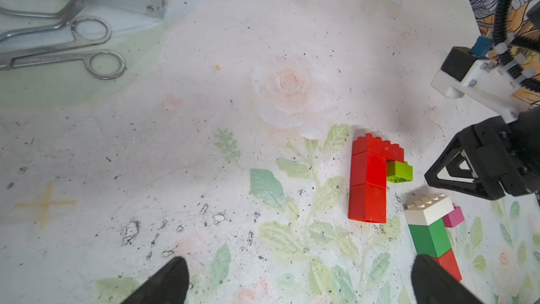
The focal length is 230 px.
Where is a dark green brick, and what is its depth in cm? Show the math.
Location: (431, 237)
Edges: (414, 244), (447, 234)
Size in the image = √((447 - 414)² + (244 - 234)²) = 34 px
Physical size ≈ 4.4 cm
Depth = focal length · physical size / size in the image = 230 · 4.4 / 34 = 29.8 cm
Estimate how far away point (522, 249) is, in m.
0.439
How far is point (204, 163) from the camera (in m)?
0.232
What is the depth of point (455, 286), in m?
0.075
